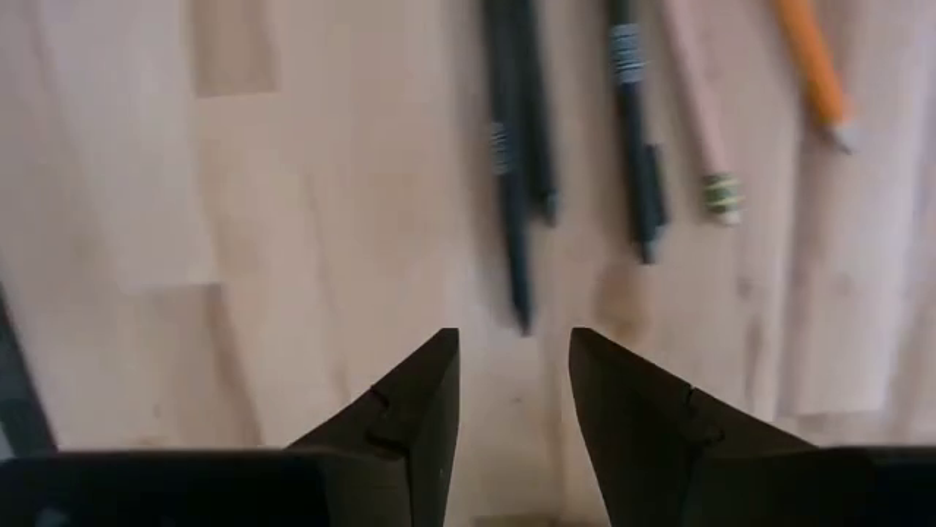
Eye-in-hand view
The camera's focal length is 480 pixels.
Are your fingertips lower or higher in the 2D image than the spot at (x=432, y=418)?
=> The fingertips are higher in the 2D image.
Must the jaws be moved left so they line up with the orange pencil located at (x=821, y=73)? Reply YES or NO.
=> NO
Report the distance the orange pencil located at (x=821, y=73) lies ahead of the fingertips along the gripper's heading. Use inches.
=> 3.0 inches more.
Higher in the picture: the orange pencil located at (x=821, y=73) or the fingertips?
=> The orange pencil located at (x=821, y=73) is higher in the picture.
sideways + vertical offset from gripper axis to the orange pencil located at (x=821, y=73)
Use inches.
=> Go 4.2 inches to the right and 2.4 inches up.
